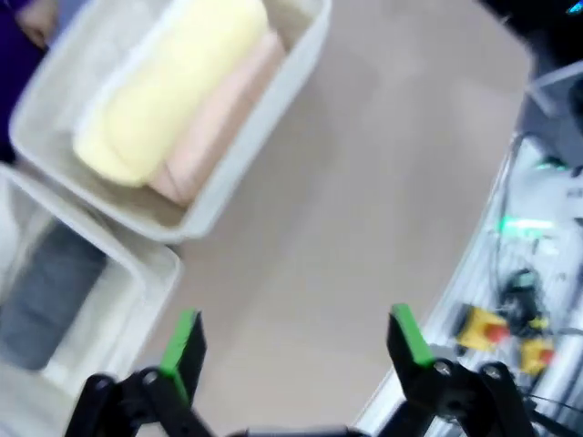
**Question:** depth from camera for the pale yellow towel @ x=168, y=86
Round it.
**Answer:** The distance from the camera to the pale yellow towel @ x=168, y=86 is 24 cm.

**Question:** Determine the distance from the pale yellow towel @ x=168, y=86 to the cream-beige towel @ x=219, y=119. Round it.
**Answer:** A string stretched from the pale yellow towel @ x=168, y=86 to the cream-beige towel @ x=219, y=119 would measure 7 cm.

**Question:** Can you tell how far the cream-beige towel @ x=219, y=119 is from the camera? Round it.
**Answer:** The distance from the camera to the cream-beige towel @ x=219, y=119 is 30 cm.

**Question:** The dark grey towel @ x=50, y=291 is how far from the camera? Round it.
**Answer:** The dark grey towel @ x=50, y=291 has a depth from the camera of 28 cm.

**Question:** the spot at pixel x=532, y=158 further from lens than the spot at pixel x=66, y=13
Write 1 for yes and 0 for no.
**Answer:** 1

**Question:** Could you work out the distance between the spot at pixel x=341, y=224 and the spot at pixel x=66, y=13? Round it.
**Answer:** The actual distance between the spot at pixel x=341, y=224 and the spot at pixel x=66, y=13 is close to 53 cm.

